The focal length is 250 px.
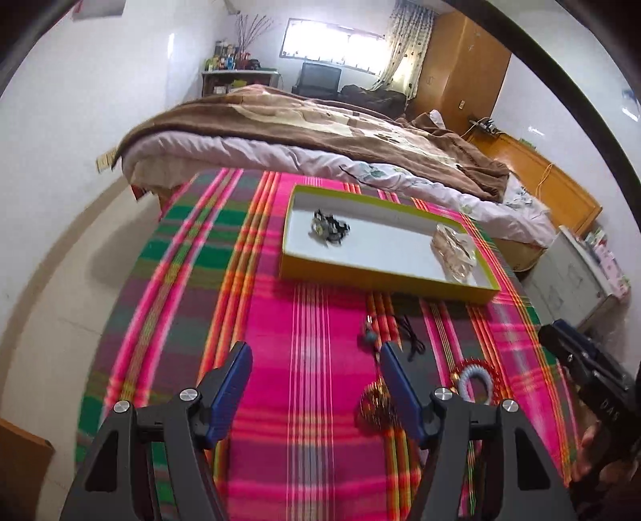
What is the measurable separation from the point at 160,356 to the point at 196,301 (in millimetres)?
62

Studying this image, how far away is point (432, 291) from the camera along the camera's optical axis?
10.08 inches

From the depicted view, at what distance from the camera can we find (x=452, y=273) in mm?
301

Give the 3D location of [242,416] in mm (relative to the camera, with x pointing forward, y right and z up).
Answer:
(150, -53, -96)

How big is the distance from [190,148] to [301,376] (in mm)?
674

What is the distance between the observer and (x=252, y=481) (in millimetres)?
118

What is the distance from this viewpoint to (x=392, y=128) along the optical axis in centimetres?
140.0

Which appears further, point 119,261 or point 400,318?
point 119,261

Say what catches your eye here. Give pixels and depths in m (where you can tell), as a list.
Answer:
- black cord (412, 336)
- small pendant (369, 334): 0.208 m
- shallow yellow-rimmed box (384, 287): 0.251 m

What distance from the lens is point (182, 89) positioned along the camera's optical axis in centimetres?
139.1

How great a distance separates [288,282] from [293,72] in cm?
285.7

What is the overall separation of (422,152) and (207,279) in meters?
1.235

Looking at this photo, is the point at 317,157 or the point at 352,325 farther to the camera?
the point at 317,157

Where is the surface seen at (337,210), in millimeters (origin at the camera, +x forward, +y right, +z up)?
(344, 28, 101)

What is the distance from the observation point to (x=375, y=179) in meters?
0.654

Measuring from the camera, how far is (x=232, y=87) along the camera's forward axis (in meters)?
1.811

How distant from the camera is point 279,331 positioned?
20.4 cm

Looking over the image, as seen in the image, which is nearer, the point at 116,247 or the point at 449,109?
the point at 116,247
